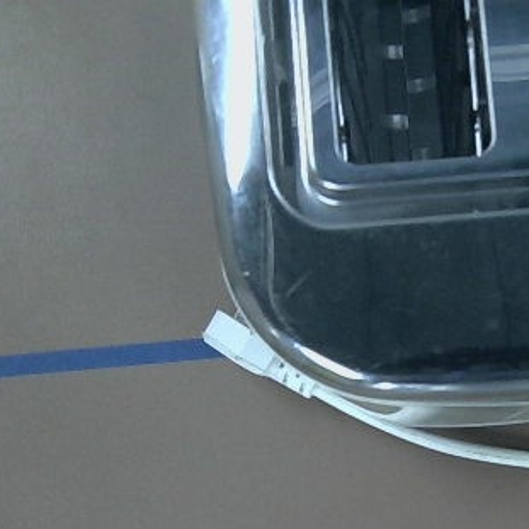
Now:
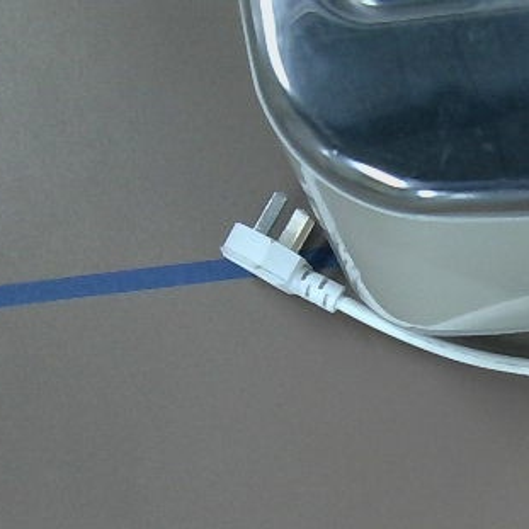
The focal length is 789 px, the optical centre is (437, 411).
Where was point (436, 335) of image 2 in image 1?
[408, 426]
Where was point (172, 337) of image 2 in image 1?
[154, 413]
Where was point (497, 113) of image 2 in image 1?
[445, 317]
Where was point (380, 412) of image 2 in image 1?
[352, 492]
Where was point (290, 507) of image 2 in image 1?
out of view
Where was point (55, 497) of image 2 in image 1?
out of view
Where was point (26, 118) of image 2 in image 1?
[16, 193]
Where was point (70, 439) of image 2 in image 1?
[54, 510]
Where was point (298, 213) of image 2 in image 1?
hidden
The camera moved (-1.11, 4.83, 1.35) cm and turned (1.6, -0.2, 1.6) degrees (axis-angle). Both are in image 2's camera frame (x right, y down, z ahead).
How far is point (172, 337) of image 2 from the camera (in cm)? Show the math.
Same point in image 1: (154, 413)
Lens distortion: small
With the camera's turn undone = (154, 413) rotated by (-1.6, 0.2, -1.6) degrees = (157, 443)
Parallax in y = 443 - 337 = 106 px
Pixels from centre = 443 - 411 = 32 px
Depth = (focal length * move down - pixels from centre * move ahead) / parallax = (789 * 4.83 - 32 * 1.35) / 106 = (3810.87 - 43.2) / 106 = 3767.67 / 106 = 35.5 cm
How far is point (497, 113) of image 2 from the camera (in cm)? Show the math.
Same point in image 1: (445, 317)
Lens distortion: small
With the camera's turn undone = (445, 317) rotated by (-1.6, 0.2, -1.6) degrees = (445, 339)
Parallax in y = 339 - 113 = 226 px
Pixels from centre = 339 - 411 = -72 px
Depth = (focal length * move down - pixels from centre * move ahead) / parallax = (789 * 4.83 - (-72) * 1.35) / 226 = (3810.87 - (-97.2)) / 226 = 3908.07 / 226 = 17.3 cm
